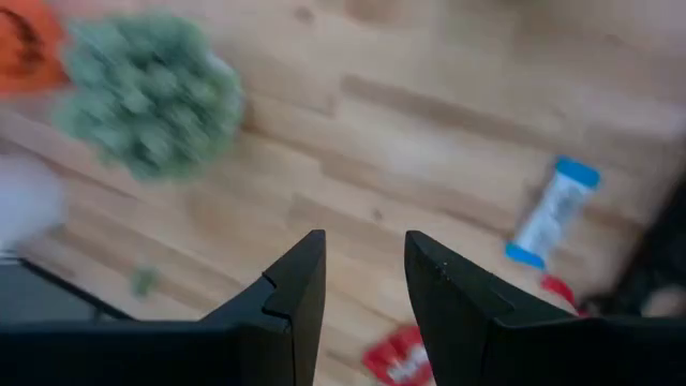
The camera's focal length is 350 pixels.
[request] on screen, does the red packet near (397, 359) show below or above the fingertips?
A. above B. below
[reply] B. below
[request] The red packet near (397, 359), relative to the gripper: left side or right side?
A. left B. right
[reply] B. right
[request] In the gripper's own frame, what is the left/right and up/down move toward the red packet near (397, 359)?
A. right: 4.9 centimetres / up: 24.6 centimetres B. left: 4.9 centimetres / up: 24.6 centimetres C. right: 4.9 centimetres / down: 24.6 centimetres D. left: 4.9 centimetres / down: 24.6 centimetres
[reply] C. right: 4.9 centimetres / down: 24.6 centimetres
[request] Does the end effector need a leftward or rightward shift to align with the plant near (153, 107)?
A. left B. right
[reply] A. left
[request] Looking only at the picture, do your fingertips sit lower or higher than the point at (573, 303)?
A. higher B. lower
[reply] A. higher
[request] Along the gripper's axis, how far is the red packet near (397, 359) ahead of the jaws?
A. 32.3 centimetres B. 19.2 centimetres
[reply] B. 19.2 centimetres
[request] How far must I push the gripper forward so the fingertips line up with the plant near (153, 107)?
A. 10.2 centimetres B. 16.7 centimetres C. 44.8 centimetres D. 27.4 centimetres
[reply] B. 16.7 centimetres
